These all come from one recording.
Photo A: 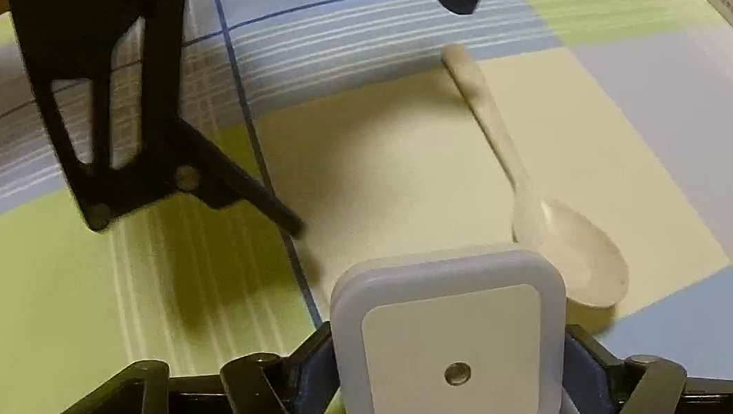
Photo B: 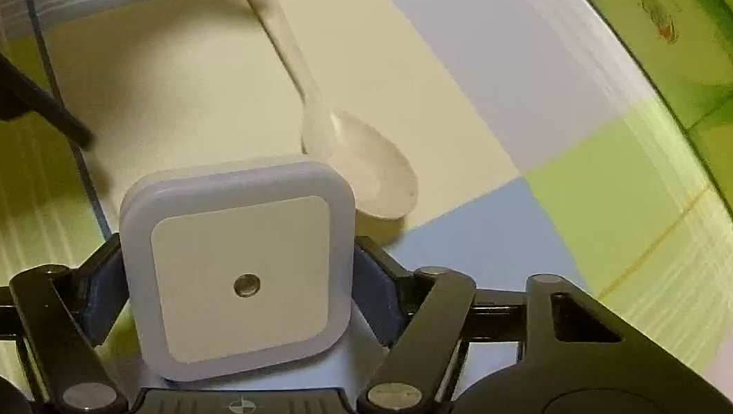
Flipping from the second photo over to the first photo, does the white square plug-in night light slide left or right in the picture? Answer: Right.
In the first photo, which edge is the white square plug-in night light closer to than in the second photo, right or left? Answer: Right.
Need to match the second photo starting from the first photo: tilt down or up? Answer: Down.
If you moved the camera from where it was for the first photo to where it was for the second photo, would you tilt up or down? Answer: Down.
